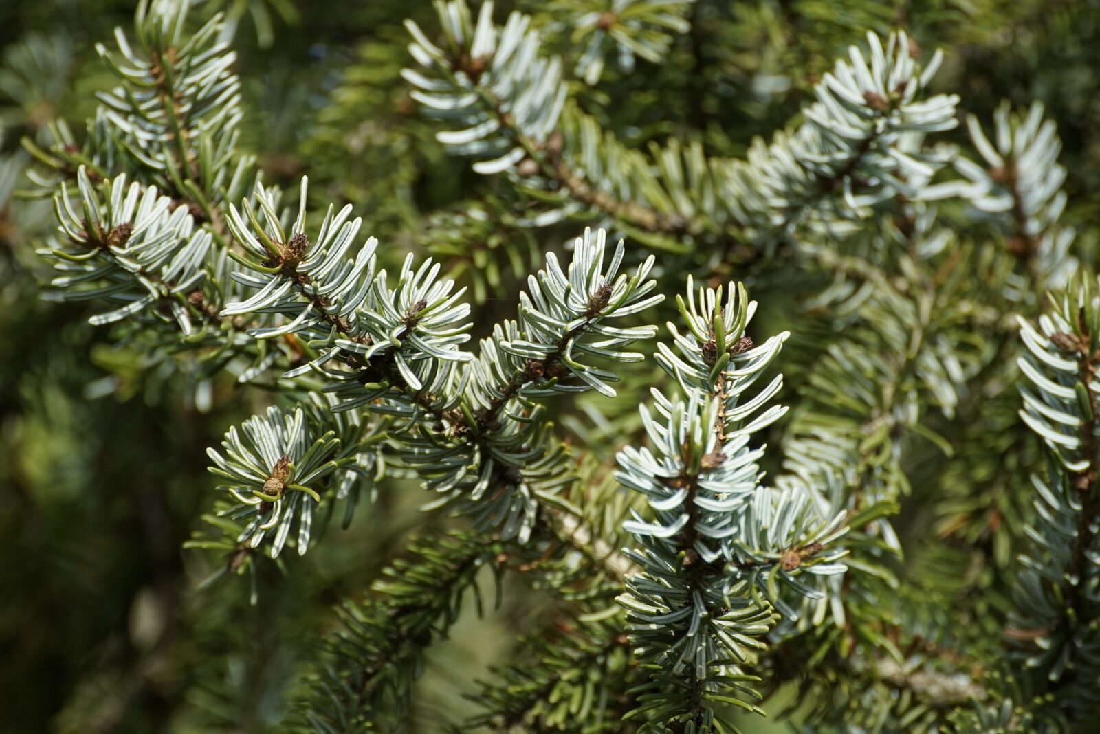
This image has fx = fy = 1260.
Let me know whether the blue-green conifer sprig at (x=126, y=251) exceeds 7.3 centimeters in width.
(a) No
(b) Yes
a
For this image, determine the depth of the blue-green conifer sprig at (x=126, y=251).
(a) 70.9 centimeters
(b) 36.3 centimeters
b
